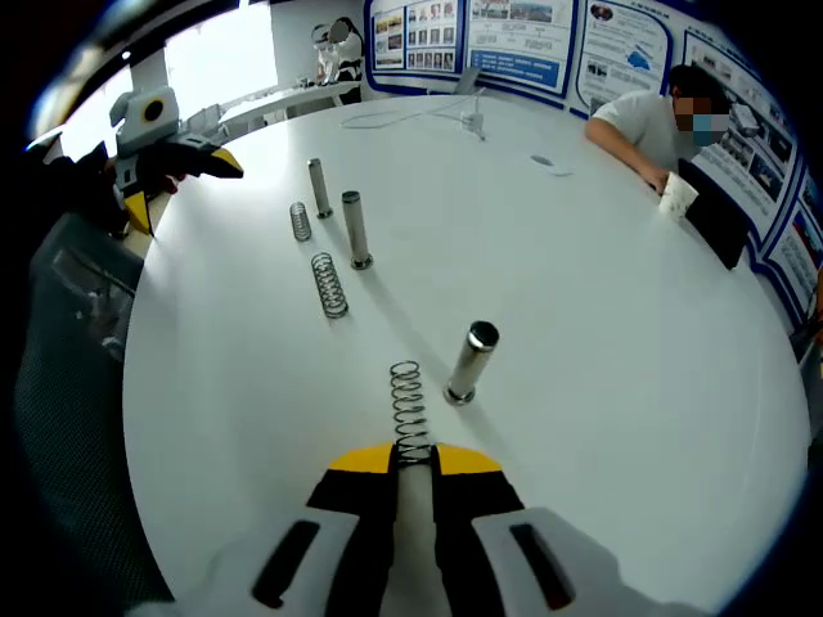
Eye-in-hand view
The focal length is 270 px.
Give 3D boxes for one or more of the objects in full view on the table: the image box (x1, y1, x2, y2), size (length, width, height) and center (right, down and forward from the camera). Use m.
silver metal pin: [444, 321, 500, 406]; [0.012, 0.012, 0.059]; [0.025, 0.028, 0.114] m

